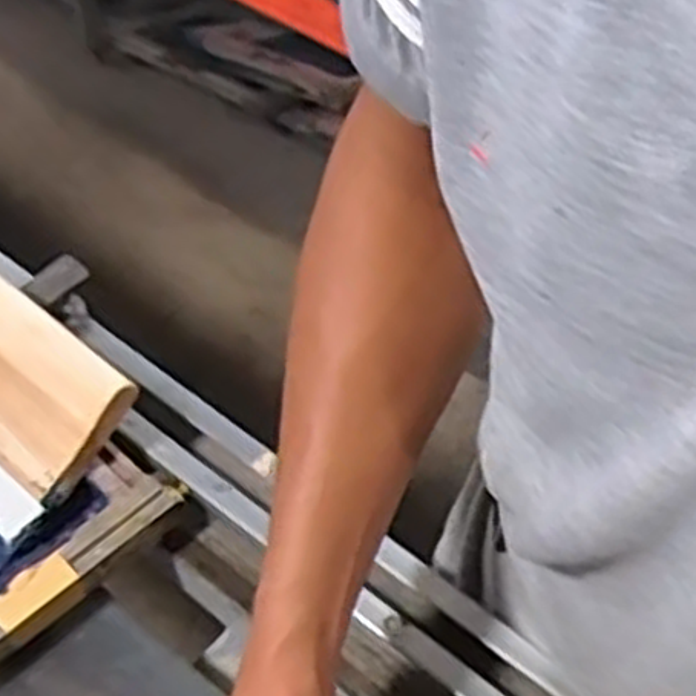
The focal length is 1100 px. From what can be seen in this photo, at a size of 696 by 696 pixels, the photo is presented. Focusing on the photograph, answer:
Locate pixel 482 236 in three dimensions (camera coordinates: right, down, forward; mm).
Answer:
(43, -35, 353)

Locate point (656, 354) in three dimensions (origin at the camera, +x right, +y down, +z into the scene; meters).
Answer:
(0.084, 0.002, 0.298)

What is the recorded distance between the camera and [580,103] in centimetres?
26.6

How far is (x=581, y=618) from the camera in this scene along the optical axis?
437mm

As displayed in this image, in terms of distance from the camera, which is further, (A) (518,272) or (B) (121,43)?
(B) (121,43)

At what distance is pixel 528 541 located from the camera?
409 mm

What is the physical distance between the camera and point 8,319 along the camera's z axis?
2.113 feet

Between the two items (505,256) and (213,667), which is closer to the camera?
(505,256)

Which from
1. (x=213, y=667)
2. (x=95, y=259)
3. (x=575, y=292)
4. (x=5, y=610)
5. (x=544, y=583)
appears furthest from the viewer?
(x=95, y=259)

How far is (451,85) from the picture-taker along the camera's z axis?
336mm

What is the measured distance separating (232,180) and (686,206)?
1858 millimetres

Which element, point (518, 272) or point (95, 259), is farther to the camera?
point (95, 259)

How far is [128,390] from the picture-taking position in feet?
2.05

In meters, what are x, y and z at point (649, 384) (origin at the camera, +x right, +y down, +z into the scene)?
(0.085, 0.010, 0.310)

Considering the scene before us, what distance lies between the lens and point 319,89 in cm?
177.1

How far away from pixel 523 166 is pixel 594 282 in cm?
3.8

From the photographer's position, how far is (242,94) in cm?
179.8

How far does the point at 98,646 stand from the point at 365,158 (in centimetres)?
31.6

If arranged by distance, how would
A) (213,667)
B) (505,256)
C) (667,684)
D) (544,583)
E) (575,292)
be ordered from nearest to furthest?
(575,292), (505,256), (667,684), (544,583), (213,667)

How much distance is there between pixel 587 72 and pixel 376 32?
151 mm

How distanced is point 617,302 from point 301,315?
20.2cm

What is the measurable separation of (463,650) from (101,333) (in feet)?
0.99

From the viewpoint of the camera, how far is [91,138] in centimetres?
208.6
